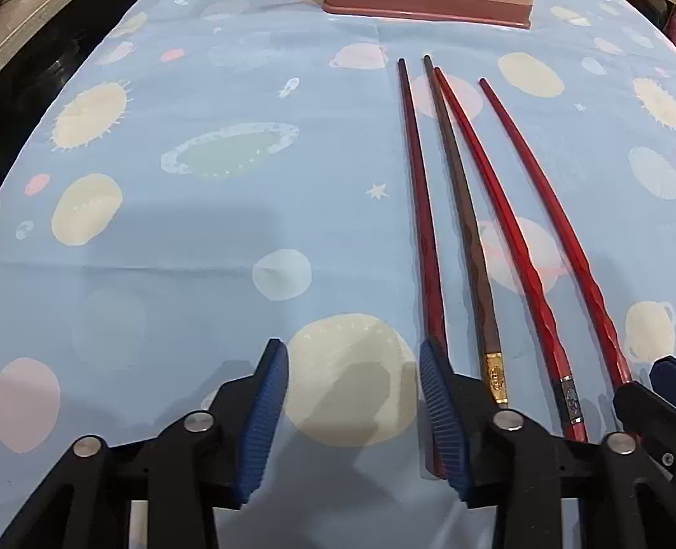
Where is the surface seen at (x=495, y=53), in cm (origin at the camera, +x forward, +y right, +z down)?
(24.0, 11.7, -16.3)

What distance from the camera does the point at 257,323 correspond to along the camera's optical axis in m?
0.153

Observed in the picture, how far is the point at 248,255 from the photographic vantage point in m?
0.167

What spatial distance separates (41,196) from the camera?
18.5 centimetres

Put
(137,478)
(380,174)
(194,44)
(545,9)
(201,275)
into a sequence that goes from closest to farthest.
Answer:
(137,478) → (201,275) → (380,174) → (194,44) → (545,9)

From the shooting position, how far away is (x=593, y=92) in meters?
0.225

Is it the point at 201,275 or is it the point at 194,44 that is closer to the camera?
the point at 201,275

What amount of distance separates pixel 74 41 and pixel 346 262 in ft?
1.826

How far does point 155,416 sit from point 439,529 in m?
0.114

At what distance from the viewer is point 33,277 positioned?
0.160m

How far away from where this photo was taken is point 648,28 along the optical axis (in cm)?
31.6

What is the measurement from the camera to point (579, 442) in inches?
2.84

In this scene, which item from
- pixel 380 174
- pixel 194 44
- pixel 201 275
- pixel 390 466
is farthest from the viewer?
pixel 194 44

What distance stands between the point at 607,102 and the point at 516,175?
0.445 feet

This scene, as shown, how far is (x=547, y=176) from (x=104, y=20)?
0.625 m

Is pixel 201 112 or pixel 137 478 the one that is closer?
pixel 137 478

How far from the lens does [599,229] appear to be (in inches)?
6.75

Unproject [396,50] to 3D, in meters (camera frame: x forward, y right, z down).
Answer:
(0.238, 0.040, -0.155)

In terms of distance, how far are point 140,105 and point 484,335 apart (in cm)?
24.2

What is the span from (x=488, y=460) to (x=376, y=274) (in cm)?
10.1

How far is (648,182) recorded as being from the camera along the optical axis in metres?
0.187

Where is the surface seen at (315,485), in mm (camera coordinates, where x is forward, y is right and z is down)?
(124, -8, 75)

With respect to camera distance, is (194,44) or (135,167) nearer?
(135,167)
